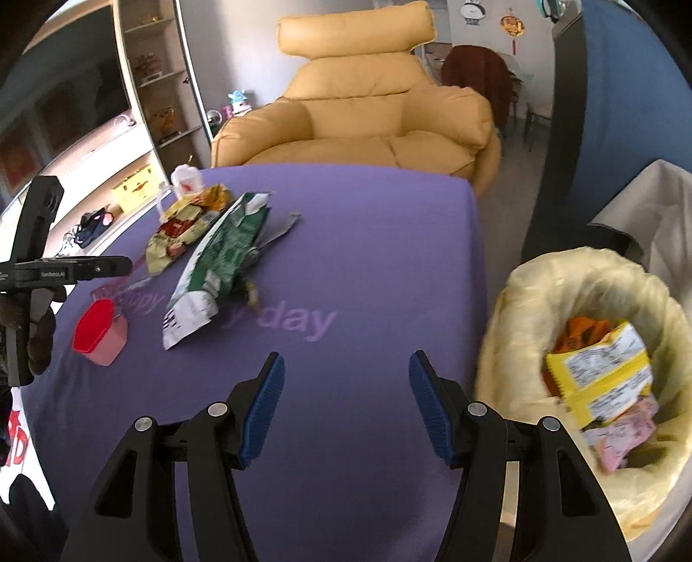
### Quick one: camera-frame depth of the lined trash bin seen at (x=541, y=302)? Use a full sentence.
The lined trash bin seen at (x=541, y=302) is at a depth of 156mm.

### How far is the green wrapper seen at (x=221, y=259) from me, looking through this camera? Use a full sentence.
The camera sees the green wrapper seen at (x=221, y=259) at a depth of 202mm.

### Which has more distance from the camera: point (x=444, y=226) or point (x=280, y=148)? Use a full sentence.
Out of point (x=280, y=148) and point (x=444, y=226), the one further from the camera is point (x=280, y=148).

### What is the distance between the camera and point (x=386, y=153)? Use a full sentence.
The estimated depth of point (x=386, y=153) from the camera is 538mm.

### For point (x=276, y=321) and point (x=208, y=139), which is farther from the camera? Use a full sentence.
Measured from the camera, the farther of point (x=276, y=321) and point (x=208, y=139) is point (x=208, y=139).

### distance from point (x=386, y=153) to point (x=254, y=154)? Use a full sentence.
The distance of point (x=386, y=153) from point (x=254, y=154) is about 341mm.

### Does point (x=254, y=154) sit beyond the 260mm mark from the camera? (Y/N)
Y

